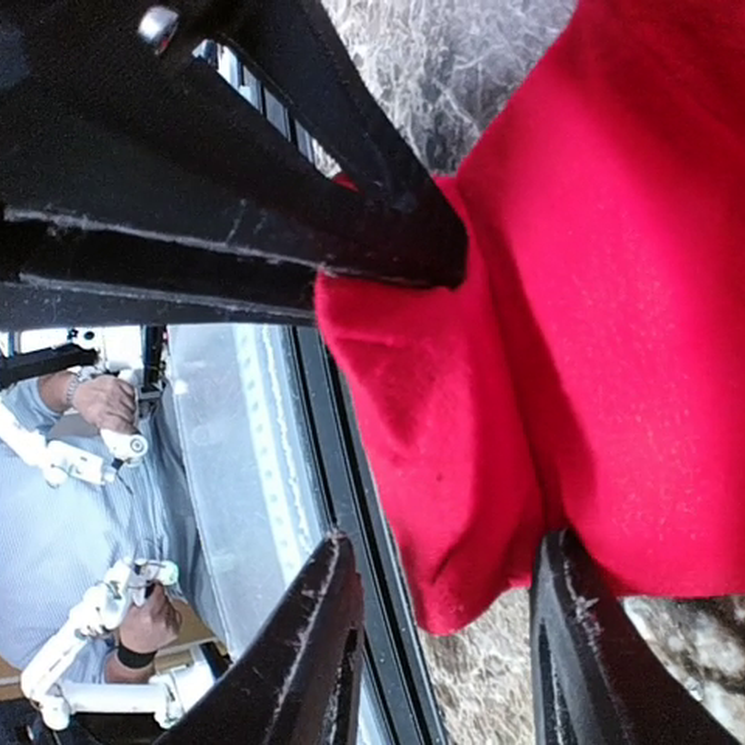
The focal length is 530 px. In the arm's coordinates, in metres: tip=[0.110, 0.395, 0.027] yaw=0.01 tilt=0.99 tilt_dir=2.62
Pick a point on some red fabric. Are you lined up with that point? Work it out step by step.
Red fabric: pixel (689, 357)
Where the gripper would land if lowered straight down: (452, 563)
Gap right in the picture ~ 0.028 m
Gap up in the picture ~ 0.035 m
Picture right, in the arm's axes = (cos(yaw), sin(yaw)) = (cos(0.01), sin(0.01)) = (1.000, 0.010)
Picture up, in the arm's axes = (-sin(yaw), cos(yaw)) = (-0.010, 1.000)
Move = gap right * picture right + gap up * picture up = 0.028 * (1.000, 0.010) + 0.035 * (-0.010, 1.000) = (0.028, 0.035) m
Goal = tip + move = (0.110, 0.395) + (0.028, 0.035) = (0.138, 0.430) m
Length of the move = sqrt(0.028**2 + 0.035**2) = 0.045 m
Lined up (within 0.02 m)? 0.045 >= 0.02, so no
